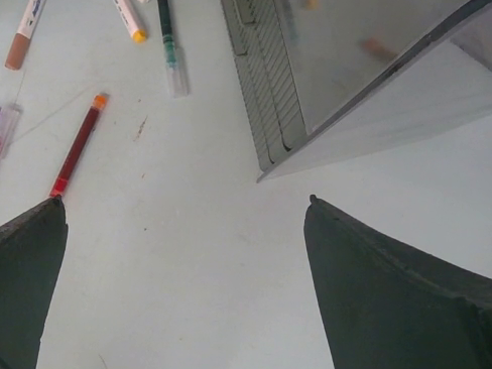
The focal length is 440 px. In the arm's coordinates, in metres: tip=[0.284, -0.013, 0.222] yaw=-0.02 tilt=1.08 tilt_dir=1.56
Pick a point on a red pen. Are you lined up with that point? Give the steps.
Red pen: at (101, 100)
Spot straight below the gripper: (190, 225)
Offset right in the image ≈ -0.076 m
Offset up in the image ≈ 0.105 m
Image right, in the arm's axes = (cos(yaw), sin(yaw)) = (cos(-0.02), sin(-0.02)) = (1.000, -0.020)
Image up, in the arm's axes = (-sin(yaw), cos(yaw)) = (0.020, 1.000)
Move = offset right × image right + offset up × image up = -0.076 × (1.000, -0.020) + 0.105 × (0.020, 1.000) = (-0.074, 0.107) m
New position = tip + move = (0.284, -0.013) + (-0.074, 0.107) = (0.210, 0.094) m
Length of the move = √((-0.074)² + 0.107²) = 0.130 m
Lined up (within 0.02 m)? 0.130 ≥ 0.02, so no
